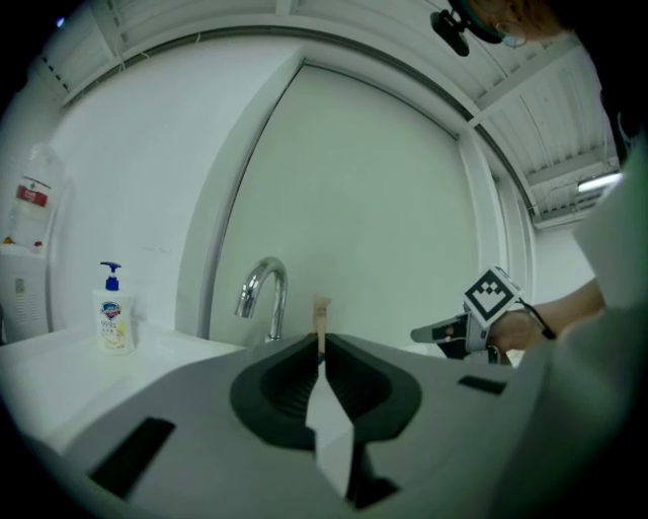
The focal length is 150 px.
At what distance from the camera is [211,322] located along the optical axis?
16.46 inches

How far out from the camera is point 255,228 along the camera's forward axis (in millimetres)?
492

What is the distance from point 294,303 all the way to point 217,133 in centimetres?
60.5

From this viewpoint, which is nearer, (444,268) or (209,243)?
(209,243)

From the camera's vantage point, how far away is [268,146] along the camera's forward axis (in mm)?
532

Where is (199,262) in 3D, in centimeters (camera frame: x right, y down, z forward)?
(-35.6, 0.7, 37.2)

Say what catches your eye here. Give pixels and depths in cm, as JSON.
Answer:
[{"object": "toothbrush", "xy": [320, 311], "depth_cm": 34.9}]

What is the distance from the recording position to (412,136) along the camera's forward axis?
789mm

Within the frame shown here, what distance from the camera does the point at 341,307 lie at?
0.538 m

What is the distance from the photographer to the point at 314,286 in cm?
52.2

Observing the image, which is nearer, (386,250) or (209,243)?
(209,243)

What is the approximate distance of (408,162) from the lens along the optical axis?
72.6cm

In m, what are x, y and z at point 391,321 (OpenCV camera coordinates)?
(0.285, 0.261, 0.584)

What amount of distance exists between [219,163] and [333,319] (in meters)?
0.629

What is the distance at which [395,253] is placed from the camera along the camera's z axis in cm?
62.2

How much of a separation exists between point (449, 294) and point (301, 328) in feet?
2.640

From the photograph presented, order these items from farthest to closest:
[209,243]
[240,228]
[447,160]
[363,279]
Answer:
1. [447,160]
2. [363,279]
3. [240,228]
4. [209,243]

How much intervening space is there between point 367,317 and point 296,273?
1.053 feet
